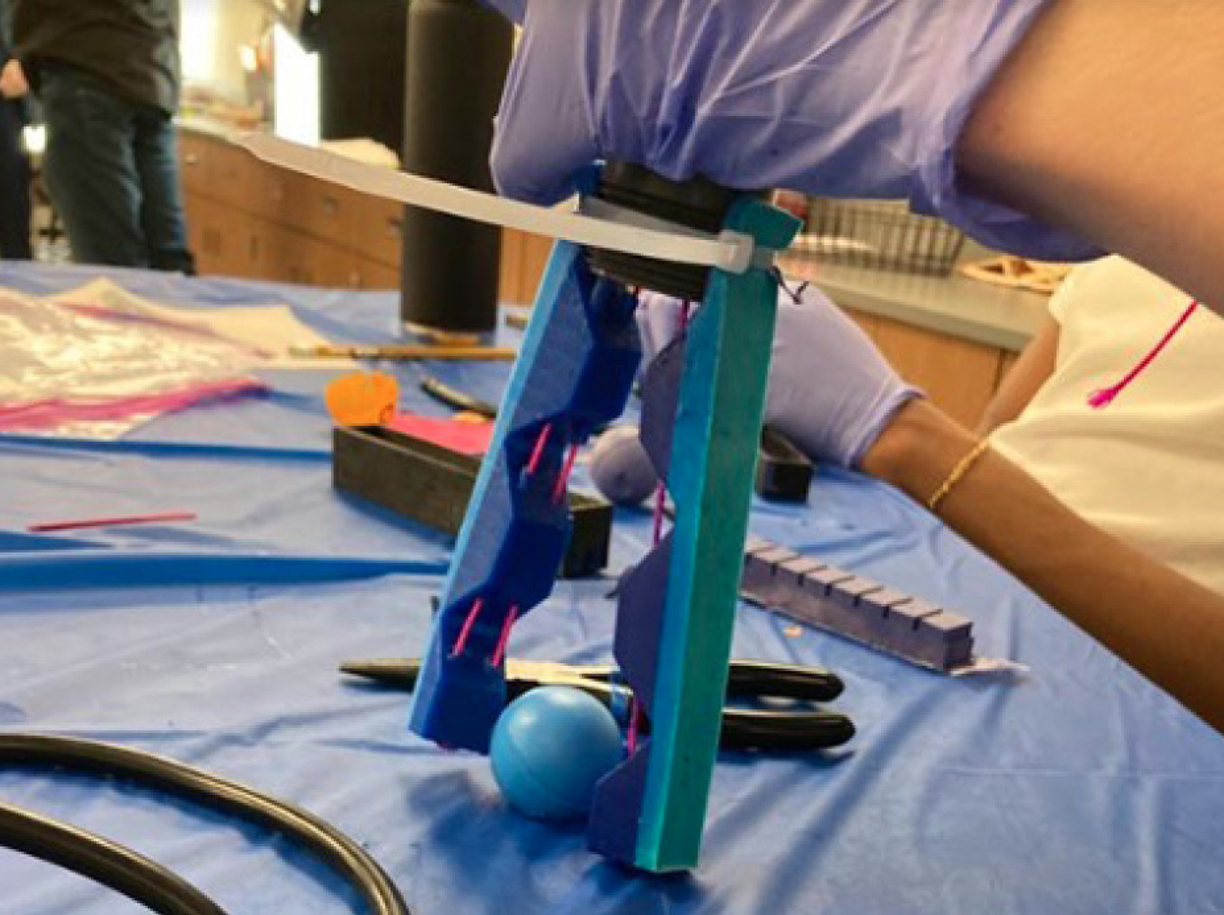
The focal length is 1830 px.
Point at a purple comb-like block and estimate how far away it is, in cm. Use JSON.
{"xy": [855, 607], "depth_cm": 72.6}
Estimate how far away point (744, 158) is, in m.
0.530
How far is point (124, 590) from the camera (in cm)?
68.7
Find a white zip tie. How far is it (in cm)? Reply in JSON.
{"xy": [504, 208], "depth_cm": 52.5}
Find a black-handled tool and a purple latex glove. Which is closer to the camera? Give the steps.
Black-handled tool: pixel (732, 717), depth ≈ 62.8 cm
Purple latex glove: pixel (809, 376), depth ≈ 89.5 cm
Compare the depths: 62.8 < 89.5
Closer: black-handled tool
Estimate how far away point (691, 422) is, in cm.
55.2
